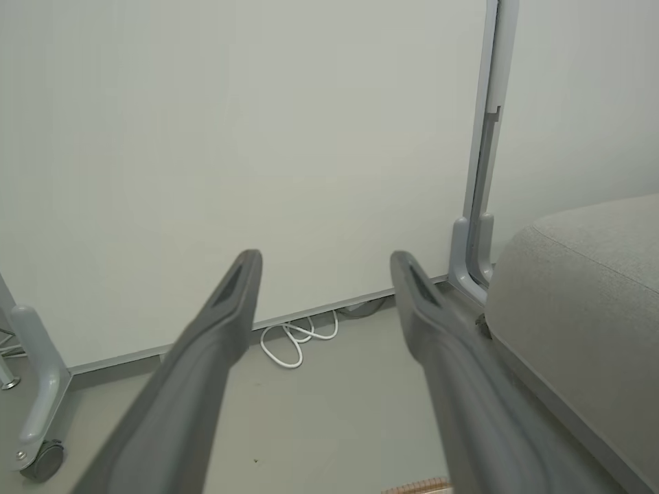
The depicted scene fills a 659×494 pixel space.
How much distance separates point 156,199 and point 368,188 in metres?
0.416

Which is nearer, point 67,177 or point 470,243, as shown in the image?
point 67,177

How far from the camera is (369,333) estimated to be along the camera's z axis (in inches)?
32.96

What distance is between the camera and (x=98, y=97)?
0.515 meters

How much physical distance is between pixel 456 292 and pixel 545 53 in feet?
2.005

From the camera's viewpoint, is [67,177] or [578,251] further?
[67,177]

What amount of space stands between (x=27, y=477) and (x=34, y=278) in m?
0.350

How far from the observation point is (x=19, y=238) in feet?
1.864

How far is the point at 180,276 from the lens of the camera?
682 millimetres

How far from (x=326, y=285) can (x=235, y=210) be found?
28.0cm

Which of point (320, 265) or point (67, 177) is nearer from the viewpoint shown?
point (67, 177)

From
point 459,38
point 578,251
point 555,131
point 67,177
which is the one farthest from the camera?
point 555,131

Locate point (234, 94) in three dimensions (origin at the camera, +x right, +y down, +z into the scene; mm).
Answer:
(-163, -264, 569)

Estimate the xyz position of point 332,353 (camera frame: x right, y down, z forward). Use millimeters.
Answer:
(9, 247, 789)

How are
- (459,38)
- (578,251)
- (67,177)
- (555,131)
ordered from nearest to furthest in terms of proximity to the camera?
(578,251) → (67,177) → (459,38) → (555,131)

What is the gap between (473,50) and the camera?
654 mm

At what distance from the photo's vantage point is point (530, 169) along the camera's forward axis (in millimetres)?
829

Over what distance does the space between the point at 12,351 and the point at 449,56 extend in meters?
1.272

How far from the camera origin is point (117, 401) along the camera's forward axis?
0.710 m

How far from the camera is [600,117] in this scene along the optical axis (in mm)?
815

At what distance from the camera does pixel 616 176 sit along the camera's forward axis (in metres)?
0.925

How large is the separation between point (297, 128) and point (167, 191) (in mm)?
264

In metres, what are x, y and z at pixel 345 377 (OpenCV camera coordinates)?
(0.036, 0.281, 0.725)
